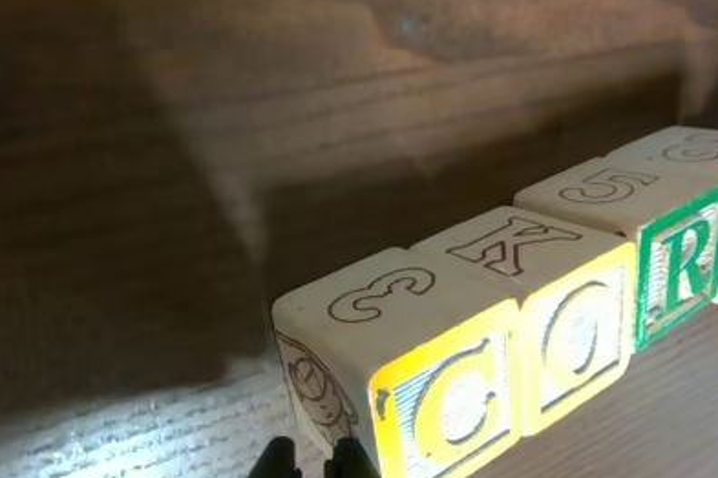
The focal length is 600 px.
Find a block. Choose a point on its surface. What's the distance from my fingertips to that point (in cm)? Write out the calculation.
Where the fingertips would meet: pixel (303, 471), depth ~ 9.5 cm
Block: pixel (570, 263), depth ~ 10.1 cm
Ahead = object depth - fingertip depth = 10.1 - 9.5 = 0.6 cm
Right of the fingertips ~ 4.5 cm
Down from the fingertips ~ -3.3 cm
Total distance = sqrt(ahead**2 + right**2 + down**2) = sqrt(0.6**2 + 4.5**2 + (-3.3)**2) = 5.6 cm
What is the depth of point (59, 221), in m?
0.084
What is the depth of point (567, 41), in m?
0.125
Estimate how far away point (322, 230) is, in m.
0.108
